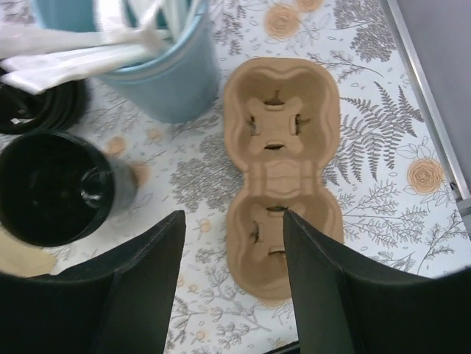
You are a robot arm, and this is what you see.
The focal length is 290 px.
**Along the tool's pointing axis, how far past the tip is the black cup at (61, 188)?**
9.4 cm

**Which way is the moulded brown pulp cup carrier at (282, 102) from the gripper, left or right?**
right

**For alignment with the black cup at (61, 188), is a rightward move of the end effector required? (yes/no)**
no

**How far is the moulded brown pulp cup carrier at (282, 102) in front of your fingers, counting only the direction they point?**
17.3 cm

